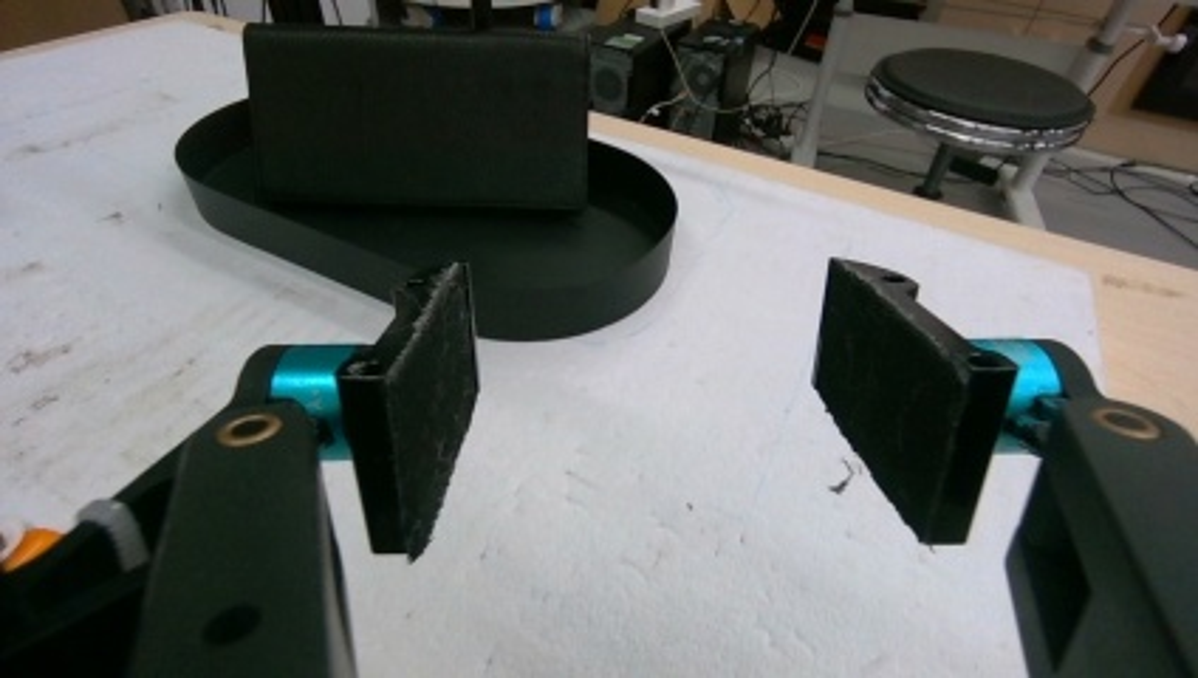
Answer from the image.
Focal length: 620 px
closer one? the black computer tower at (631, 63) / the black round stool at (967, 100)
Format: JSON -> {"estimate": "black round stool"}
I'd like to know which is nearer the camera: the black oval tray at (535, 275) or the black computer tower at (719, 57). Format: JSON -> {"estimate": "black oval tray"}
